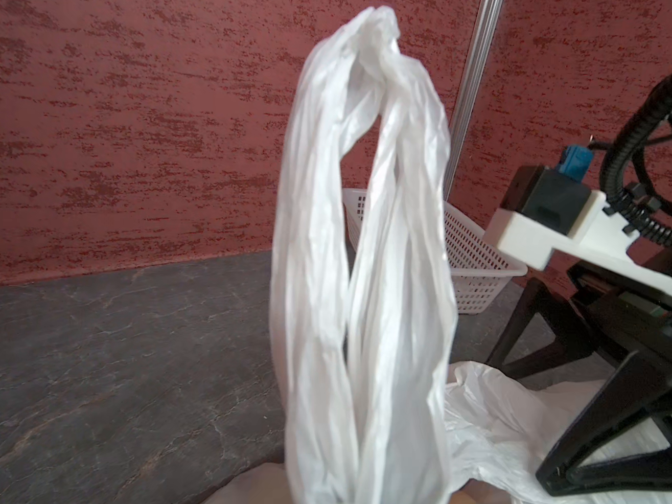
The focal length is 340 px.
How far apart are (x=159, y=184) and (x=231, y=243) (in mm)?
160

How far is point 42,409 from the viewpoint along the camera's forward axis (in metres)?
0.348

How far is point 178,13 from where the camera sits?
502 millimetres

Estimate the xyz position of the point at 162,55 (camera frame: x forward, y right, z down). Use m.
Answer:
(0.511, -0.239, -0.254)

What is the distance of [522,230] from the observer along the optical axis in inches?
6.64

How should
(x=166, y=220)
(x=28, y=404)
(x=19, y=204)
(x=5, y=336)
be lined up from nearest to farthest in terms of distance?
(x=28, y=404)
(x=5, y=336)
(x=19, y=204)
(x=166, y=220)

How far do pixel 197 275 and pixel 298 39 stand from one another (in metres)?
0.404

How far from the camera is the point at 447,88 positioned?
2.727 ft

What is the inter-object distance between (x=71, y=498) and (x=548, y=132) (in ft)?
2.956

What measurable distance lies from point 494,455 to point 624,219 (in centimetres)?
13.6

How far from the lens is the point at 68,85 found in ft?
1.560

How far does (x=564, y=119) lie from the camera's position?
2.256 ft

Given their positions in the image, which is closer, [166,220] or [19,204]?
[19,204]

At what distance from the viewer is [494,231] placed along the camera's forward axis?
184mm

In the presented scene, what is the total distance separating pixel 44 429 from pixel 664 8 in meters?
0.992

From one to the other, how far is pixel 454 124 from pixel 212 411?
815mm

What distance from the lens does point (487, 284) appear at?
1.769 feet

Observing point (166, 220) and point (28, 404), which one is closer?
point (28, 404)

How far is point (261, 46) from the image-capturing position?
0.571 metres

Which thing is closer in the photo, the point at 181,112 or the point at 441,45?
the point at 181,112

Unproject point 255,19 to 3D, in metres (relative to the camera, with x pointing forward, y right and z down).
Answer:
(0.552, -0.120, -0.331)

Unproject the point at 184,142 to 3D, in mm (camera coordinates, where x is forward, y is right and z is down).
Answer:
(573, -237, -160)

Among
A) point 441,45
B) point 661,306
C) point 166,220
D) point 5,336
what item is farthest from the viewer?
point 441,45
